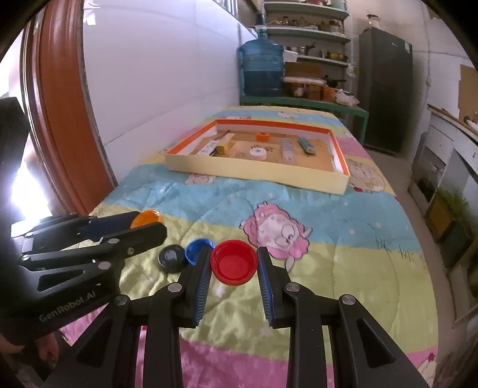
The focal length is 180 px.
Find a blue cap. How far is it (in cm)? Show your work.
Position in the image: (194, 247)
Edge pixels: (186, 259), (209, 239)
Size in the image = √((209 - 186)² + (259 - 239)²) = 30 px
True size ≈ 3.0 cm
Depth = focal length · true size / size in the image = 180 · 3.0 / 30 = 18.0 cm
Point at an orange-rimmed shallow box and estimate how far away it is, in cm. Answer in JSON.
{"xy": [322, 171], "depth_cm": 22.6}
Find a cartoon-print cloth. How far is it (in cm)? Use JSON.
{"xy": [354, 243], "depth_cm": 17.3}
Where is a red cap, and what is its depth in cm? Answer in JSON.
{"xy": [233, 259], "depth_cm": 11.8}
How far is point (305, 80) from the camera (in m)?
0.89
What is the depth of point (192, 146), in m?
0.37
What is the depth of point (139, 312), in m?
0.06
